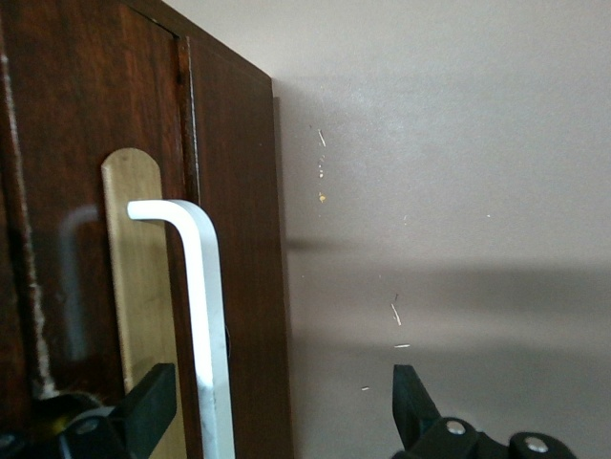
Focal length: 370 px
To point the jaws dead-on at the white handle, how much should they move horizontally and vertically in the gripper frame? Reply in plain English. Translate 3.3 cm to the left and 6.9 cm up.
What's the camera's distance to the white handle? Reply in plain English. Its depth is about 13.8 cm.
